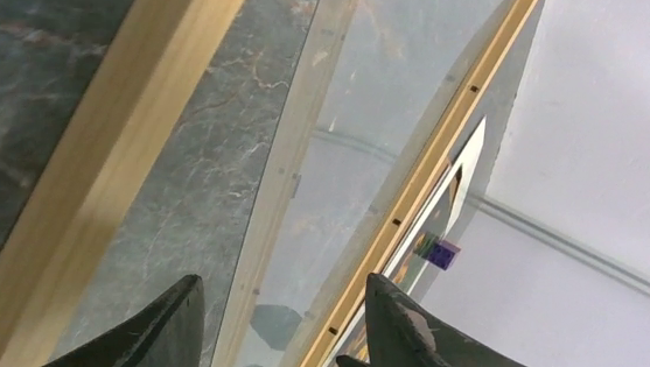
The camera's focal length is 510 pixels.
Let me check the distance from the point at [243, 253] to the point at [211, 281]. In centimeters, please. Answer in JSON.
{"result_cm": 2.0}
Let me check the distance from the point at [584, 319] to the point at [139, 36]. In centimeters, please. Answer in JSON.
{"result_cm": 110.7}
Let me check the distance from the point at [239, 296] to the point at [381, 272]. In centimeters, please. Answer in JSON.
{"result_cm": 28.1}
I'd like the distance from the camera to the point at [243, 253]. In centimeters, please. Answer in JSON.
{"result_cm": 22.4}
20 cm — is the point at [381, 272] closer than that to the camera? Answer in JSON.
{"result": false}
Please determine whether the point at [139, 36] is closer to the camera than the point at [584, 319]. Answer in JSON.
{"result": true}
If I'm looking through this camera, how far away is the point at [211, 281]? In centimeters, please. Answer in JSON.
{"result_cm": 21.2}
